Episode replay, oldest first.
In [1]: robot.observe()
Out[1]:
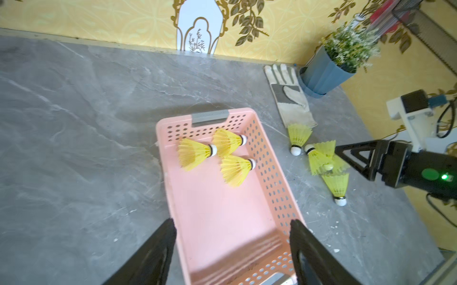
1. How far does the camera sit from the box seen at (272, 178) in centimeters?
About 34 cm from the camera.
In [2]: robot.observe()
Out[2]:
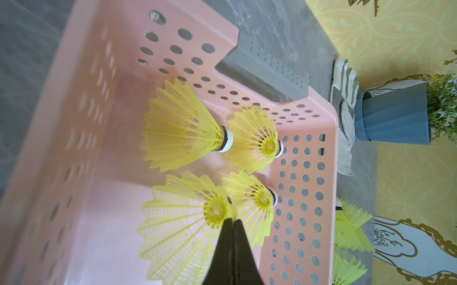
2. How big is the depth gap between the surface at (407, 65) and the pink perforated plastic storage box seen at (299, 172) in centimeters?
by 23 cm
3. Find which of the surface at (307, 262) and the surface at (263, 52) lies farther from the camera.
The surface at (307, 262) sits farther back.
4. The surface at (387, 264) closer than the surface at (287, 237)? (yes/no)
no
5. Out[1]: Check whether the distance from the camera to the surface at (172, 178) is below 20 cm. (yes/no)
no
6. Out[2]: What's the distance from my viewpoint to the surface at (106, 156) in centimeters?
I'd estimate 12 cm.
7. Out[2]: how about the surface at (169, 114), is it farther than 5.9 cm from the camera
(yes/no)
yes
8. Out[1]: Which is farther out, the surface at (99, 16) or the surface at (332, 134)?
The surface at (332, 134) is more distant.
